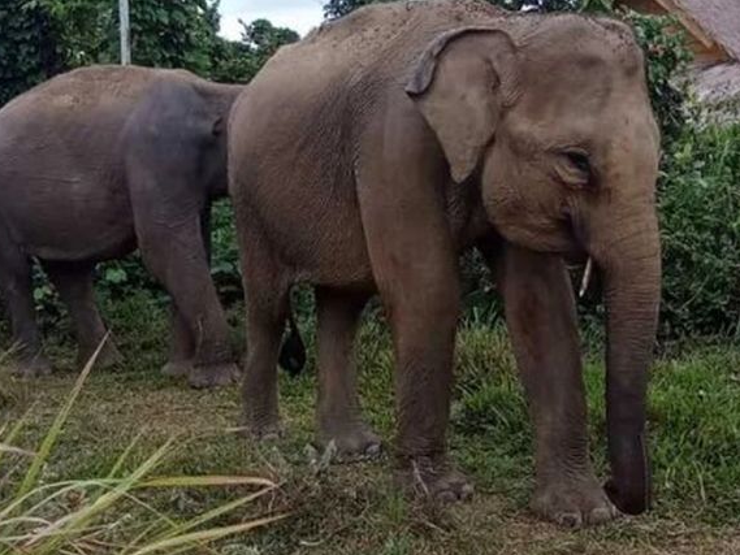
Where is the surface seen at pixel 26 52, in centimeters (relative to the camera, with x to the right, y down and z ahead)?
(-265, -173, 1039)

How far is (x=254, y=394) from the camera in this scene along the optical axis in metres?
5.68

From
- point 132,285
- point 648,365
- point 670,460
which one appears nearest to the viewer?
point 648,365

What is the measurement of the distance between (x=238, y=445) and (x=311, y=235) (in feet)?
2.89

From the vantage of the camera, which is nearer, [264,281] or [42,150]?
[264,281]

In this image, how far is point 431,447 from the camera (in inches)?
182

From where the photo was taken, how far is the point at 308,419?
20.1 feet

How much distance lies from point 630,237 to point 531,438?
163 cm

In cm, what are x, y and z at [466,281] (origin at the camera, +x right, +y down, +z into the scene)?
(55, 2, 769)

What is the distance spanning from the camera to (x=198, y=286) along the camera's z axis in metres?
6.97

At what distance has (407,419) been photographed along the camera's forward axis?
15.1ft

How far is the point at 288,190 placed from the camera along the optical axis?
5.13 meters

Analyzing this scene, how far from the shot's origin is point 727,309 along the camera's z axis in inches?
267

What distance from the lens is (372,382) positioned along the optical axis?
255 inches

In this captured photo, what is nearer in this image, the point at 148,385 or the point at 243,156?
the point at 243,156

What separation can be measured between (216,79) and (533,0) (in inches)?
154

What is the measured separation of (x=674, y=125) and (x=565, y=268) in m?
4.14

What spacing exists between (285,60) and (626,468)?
2264 millimetres

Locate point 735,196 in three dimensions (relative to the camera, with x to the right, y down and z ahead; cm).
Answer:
(198, -44, 726)

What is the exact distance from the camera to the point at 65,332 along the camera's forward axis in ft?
29.3

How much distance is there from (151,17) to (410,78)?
22.6ft

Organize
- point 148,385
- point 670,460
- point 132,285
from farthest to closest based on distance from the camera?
point 132,285, point 148,385, point 670,460

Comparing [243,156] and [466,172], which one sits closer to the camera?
[466,172]
